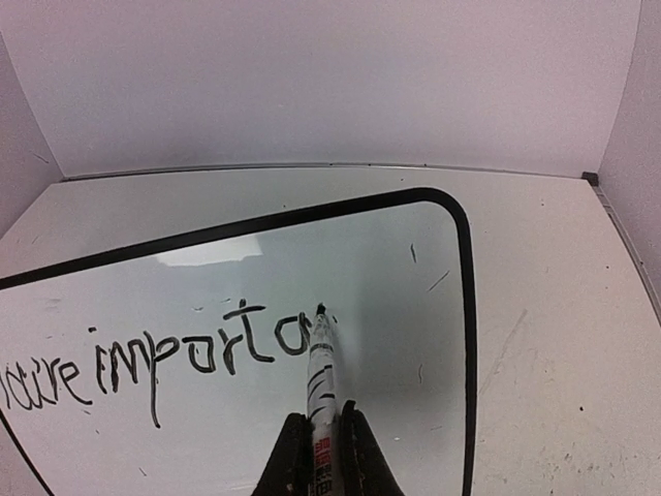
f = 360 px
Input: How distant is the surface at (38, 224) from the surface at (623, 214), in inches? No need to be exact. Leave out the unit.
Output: 41
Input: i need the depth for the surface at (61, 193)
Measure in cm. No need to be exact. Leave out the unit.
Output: 65
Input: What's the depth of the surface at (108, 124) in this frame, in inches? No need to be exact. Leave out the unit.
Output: 24
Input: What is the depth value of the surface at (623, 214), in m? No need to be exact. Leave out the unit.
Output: 0.39
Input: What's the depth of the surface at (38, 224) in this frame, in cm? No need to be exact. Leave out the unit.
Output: 57
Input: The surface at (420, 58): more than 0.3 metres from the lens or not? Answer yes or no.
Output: Yes.
